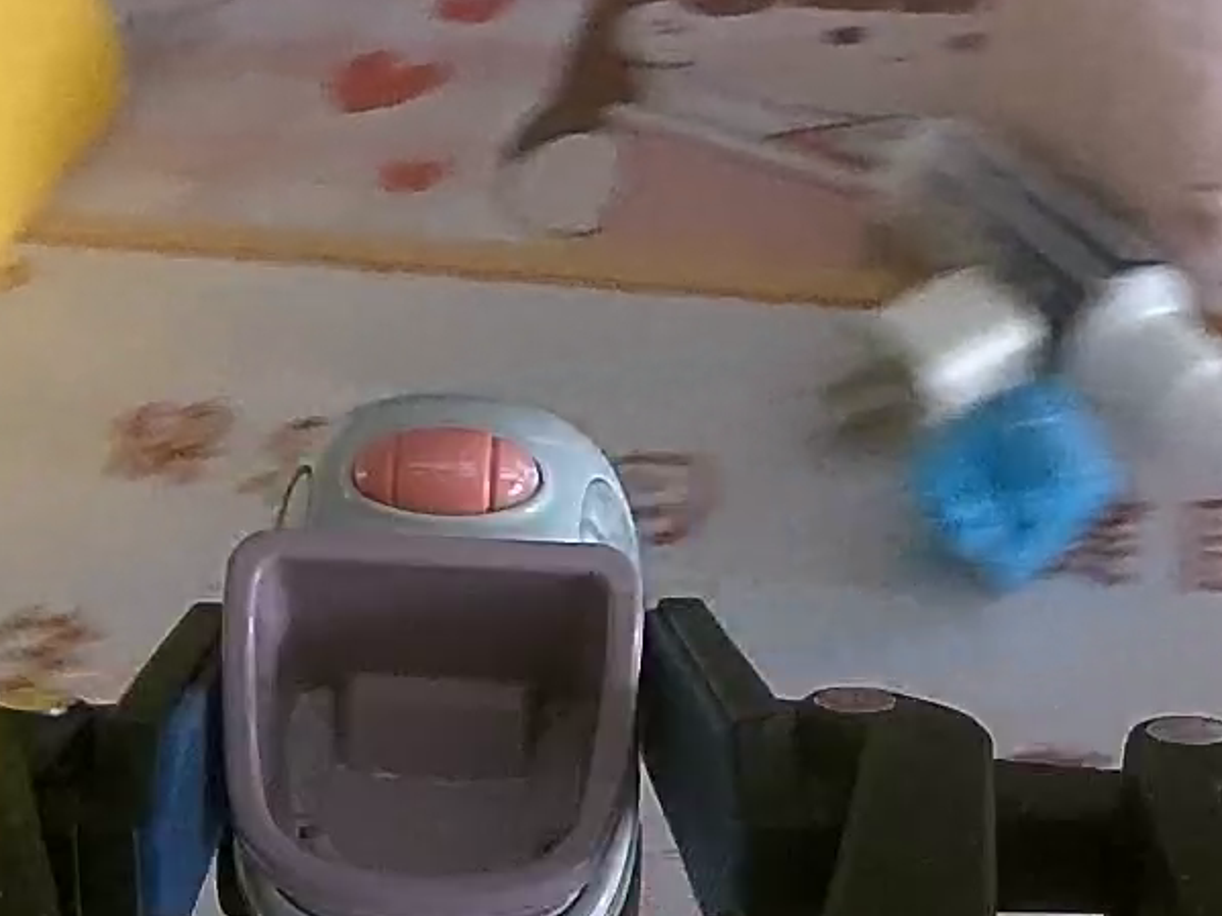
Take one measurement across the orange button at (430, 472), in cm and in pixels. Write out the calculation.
Real size: about 1.6 cm
Opposite edges: (351, 472), (541, 472)
Apparent size = 541 - 351 = 190 px
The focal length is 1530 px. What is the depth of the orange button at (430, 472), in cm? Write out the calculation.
Depth = focal length * real size / apparent size = 1530 * 1.6 / 190 = 12.9 cm
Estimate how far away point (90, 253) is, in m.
0.405
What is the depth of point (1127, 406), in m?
0.296
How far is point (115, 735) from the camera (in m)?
0.099
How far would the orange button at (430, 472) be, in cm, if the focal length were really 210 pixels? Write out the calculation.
Depth = focal length * real size / apparent size = 210 * 1.6 / 190 = 1.8 cm
